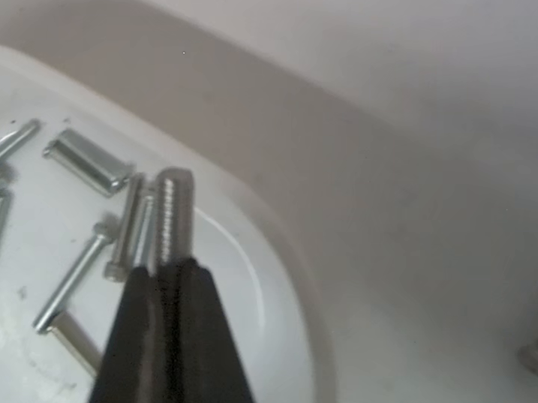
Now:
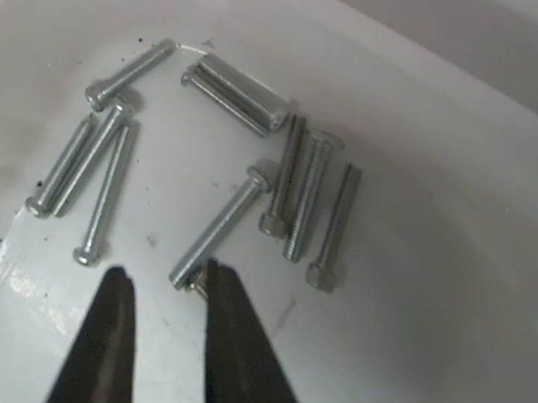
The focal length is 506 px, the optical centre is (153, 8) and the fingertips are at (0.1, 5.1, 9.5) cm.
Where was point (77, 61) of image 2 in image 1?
out of view
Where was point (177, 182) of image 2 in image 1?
[42, 241]
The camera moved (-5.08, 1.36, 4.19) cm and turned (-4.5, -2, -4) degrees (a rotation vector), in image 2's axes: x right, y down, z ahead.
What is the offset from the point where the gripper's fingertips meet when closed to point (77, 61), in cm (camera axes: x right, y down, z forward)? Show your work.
In image 1: out of view, so can't triangulate
Depth by eye ≈ 17.3 cm
Right of the camera = (x - centre x) * depth / focal length = (77 - 153) * 17.3 / 506 = -2.6 cm
Down from the camera = (y - centre y) * depth / focal length = (61 - 8) * 17.3 / 506 = 1.8 cm
Offset = (right, down, depth) - fingertips = (-2.6, 1.8, 17.3) - (0.1, 5.1, 9.5) = (-2.7, -3.3, 7.8) cm
Between the fingers? no
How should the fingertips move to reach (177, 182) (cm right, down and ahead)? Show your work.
In image 1: (42, 241)
Lens distortion: small
With the camera's turn undone = (42, 241) rotated by (4.5, 2, 4) degrees = (50, 186)
Shift in x = 50 - 177 = -127 px
Pixels from centre = 50 - 153 = -103 px
Depth = (focal length * move right - pixels from centre * move ahead) / shift = (506 * (-5.08) - (-103) * 4.19) / (-127) = (-2570.48 - (-431.57)) / (-127) = -2138.91 / (-127) = 16.8 cm
Right of the camera ≈ 0.8 cm
Down from the camera ≈ 5.4 cm
Offset = (right, down, depth) - fingertips = (0.8, 5.4, 16.8) - (0.1, 5.1, 9.5) = (0.7, 0.3, 7.3) cm
Between the fingers? no
